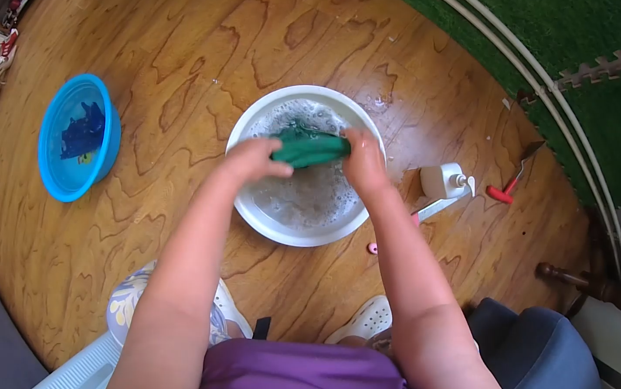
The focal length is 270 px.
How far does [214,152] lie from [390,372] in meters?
0.614

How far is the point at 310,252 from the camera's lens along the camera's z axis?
675 millimetres

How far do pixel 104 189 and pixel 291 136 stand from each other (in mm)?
619

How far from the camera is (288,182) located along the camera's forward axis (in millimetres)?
588

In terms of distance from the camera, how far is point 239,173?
1.193 feet

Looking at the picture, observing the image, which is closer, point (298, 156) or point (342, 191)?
point (298, 156)

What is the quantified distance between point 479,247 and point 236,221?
2.378ft

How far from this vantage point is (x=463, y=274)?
2.291 feet

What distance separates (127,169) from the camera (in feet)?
2.137

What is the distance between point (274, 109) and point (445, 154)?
485 millimetres

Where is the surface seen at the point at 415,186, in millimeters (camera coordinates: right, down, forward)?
(284, -20, 682)

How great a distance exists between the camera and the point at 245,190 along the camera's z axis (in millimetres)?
575

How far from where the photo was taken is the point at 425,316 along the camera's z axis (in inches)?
11.47

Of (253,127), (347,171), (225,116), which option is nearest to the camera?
(347,171)

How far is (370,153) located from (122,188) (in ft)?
2.296

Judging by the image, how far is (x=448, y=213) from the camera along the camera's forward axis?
0.684m

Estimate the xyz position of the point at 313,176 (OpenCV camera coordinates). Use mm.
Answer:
(6, -39, 592)

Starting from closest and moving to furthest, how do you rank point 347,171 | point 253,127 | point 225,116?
point 347,171 < point 253,127 < point 225,116

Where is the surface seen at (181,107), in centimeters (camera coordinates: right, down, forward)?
(-35.4, -23.9, 64.6)

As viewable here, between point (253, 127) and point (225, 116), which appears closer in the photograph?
point (253, 127)

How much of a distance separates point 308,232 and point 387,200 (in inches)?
8.52

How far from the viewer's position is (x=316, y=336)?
691mm
